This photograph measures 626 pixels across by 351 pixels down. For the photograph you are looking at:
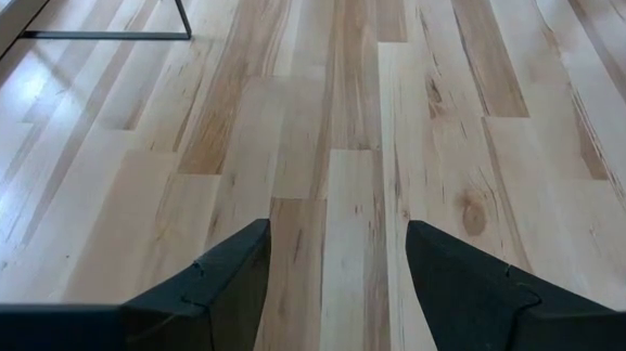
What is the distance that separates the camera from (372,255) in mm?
247

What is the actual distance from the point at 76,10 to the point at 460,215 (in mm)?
487

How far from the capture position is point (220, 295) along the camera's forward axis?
0.201ft

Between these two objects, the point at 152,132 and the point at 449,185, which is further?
the point at 152,132

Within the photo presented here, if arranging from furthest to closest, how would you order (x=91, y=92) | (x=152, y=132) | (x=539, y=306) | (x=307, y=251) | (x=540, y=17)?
(x=540, y=17), (x=91, y=92), (x=152, y=132), (x=307, y=251), (x=539, y=306)

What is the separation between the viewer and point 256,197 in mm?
275

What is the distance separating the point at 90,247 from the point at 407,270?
229 mm

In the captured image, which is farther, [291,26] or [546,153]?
[291,26]

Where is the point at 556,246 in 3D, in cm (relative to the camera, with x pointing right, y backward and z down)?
(17.1, -24.5, 5.0)

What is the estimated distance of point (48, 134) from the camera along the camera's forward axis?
317 millimetres

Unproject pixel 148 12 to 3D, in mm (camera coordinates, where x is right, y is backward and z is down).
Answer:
(-196, -416, -195)

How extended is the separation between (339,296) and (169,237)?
130mm

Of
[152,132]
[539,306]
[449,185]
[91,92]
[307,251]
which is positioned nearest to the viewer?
[539,306]

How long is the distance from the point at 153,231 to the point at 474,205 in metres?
0.242

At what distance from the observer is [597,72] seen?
336 mm

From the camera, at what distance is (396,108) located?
1.048 ft

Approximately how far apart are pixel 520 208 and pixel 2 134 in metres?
0.447

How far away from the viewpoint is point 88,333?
0.034 meters

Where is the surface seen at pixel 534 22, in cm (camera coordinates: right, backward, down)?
(24.2, -38.1, -16.8)

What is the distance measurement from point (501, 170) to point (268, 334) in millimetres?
216

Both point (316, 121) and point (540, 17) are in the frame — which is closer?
point (316, 121)

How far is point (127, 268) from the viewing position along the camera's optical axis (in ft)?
0.811

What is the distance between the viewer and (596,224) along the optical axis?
252mm
